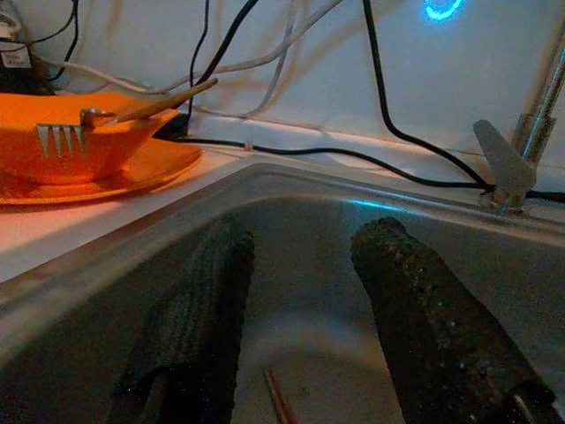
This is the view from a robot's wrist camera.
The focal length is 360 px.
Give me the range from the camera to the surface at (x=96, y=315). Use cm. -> 18.3 cm
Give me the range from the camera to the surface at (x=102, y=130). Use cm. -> 24.6 cm
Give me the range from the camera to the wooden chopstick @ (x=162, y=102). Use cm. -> 24.9 cm
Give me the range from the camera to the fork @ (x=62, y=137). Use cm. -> 22.9 cm
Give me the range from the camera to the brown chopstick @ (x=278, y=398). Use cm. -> 32.3 cm
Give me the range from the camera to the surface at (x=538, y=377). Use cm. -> 5.6 cm
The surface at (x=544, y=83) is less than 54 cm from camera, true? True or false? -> true
